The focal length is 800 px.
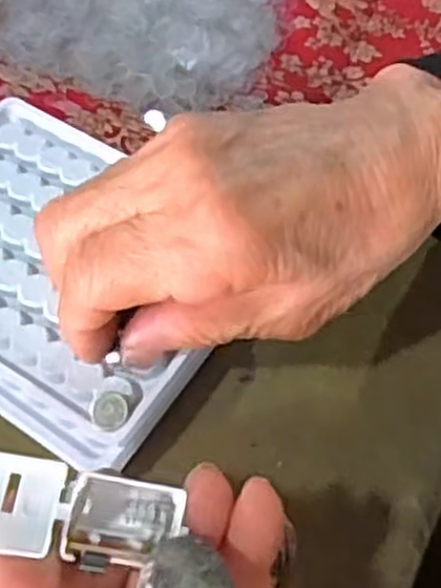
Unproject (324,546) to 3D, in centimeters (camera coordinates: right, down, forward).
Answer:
(3.3, 7.7, 26.0)

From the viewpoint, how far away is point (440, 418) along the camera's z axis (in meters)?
0.282

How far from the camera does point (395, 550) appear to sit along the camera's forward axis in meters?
0.259

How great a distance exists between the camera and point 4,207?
0.305 m

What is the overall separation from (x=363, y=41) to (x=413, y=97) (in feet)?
0.471

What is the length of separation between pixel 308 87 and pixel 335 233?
15.1 cm

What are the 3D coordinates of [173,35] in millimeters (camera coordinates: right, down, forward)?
(-23, -121, 365)

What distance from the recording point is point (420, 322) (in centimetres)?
30.9

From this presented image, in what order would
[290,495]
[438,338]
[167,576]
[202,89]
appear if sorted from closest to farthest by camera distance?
[167,576] < [290,495] < [438,338] < [202,89]

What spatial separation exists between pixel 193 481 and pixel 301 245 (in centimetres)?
6.5

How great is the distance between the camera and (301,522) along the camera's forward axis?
26.4cm

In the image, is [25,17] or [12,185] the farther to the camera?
[25,17]

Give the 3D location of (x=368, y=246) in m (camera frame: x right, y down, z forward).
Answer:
(0.043, -0.014, 0.228)

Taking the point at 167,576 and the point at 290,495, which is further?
the point at 290,495

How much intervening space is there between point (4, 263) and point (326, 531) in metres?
0.142

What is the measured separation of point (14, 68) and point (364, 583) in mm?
259

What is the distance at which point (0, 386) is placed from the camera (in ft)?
0.893

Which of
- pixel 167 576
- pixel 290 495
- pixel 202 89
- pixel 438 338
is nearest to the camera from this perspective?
pixel 167 576

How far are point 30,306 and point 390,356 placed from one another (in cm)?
12.8

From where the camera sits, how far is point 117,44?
36.5 centimetres

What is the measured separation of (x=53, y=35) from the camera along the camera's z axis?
37.0 centimetres

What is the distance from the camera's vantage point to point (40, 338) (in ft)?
0.905

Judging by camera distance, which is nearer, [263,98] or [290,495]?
[290,495]
